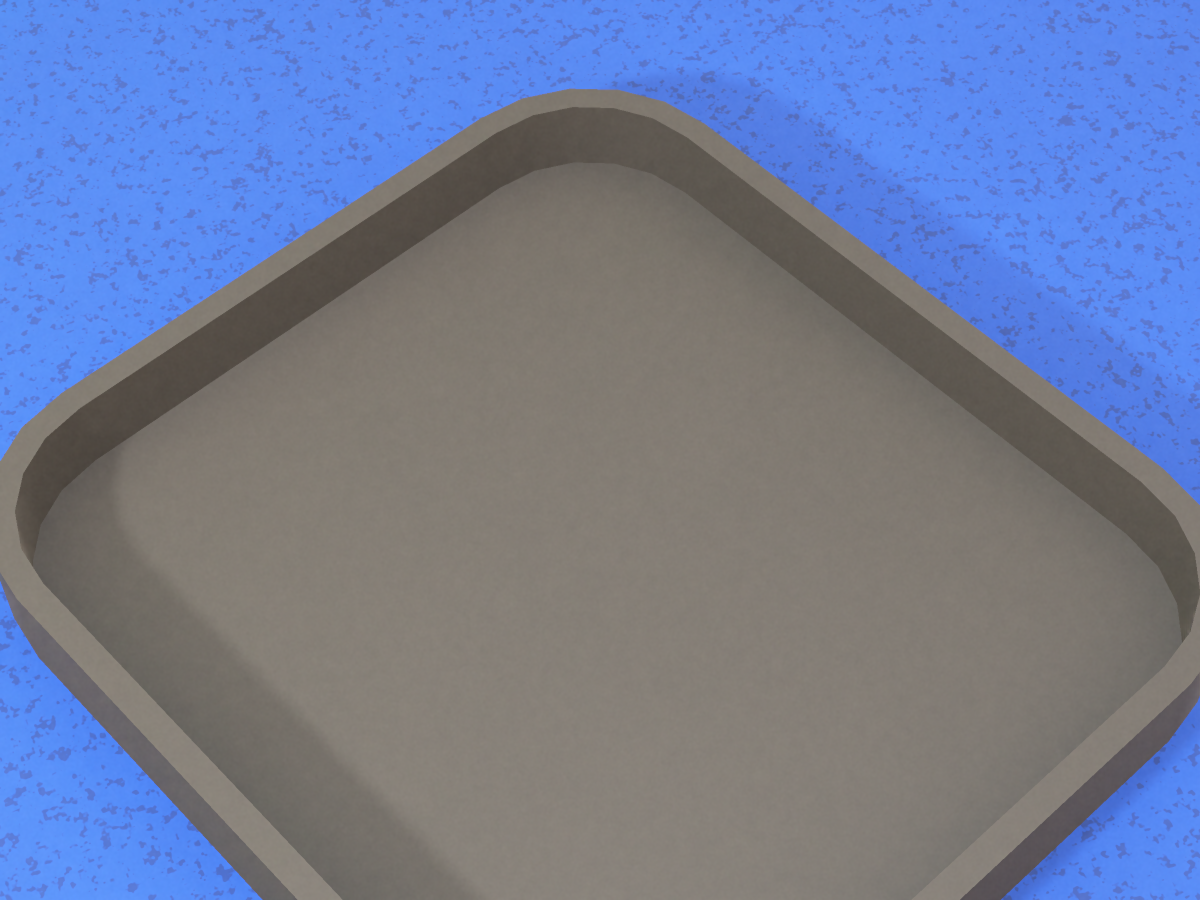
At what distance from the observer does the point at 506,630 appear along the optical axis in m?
0.41

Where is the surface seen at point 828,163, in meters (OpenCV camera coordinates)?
(0.047, -0.059, 0.486)

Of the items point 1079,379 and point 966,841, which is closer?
point 966,841

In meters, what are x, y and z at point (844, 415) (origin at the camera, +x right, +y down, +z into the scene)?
(0.046, -0.006, 0.443)

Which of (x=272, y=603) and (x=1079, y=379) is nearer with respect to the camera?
(x=272, y=603)

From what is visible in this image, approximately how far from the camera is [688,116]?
46.8cm

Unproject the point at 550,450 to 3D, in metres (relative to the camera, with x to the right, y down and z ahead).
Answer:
(-0.009, 0.000, 0.439)

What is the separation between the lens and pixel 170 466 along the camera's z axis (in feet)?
1.43

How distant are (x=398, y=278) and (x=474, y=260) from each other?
0.051 feet

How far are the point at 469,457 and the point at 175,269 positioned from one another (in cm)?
7.7

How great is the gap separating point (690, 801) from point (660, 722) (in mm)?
16

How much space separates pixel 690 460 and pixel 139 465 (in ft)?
0.33

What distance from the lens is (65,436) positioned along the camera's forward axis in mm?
426

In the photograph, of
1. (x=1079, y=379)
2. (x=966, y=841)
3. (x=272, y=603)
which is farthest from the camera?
(x=1079, y=379)

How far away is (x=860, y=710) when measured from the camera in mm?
406

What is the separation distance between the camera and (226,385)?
44.8 cm

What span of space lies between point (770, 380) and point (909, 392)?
2.6cm

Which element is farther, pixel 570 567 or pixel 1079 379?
pixel 1079 379

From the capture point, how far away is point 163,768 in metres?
0.39

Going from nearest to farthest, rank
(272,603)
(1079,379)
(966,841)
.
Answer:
(966,841)
(272,603)
(1079,379)

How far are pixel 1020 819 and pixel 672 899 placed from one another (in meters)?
0.06

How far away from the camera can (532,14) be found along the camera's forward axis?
20.17 inches

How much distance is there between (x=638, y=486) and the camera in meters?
0.43
